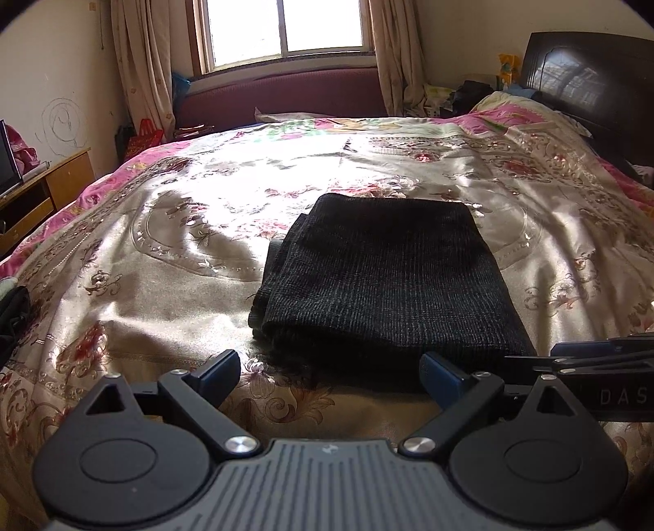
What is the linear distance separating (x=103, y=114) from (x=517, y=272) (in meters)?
2.793

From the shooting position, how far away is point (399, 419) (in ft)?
0.567

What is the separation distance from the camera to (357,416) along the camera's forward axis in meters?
0.175

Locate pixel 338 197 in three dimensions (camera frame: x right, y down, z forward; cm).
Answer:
(1.0, -8.8, 30.4)

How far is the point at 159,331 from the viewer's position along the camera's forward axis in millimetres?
248

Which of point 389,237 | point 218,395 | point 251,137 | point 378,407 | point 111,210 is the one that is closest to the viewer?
point 218,395

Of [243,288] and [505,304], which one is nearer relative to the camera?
[505,304]

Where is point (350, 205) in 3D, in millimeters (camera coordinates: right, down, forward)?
(22, -79, 301)

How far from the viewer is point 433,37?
5.358ft

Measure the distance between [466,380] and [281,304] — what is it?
134 mm

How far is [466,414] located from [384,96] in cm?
231.8

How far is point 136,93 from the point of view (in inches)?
67.16

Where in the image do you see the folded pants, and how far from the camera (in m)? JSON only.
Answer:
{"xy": [384, 278], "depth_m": 0.250}

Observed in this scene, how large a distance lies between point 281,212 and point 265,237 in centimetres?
9.4

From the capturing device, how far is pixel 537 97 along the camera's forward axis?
89.7 cm

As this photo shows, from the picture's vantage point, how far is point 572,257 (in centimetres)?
32.5

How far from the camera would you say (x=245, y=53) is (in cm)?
193.2

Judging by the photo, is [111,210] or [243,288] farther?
[111,210]
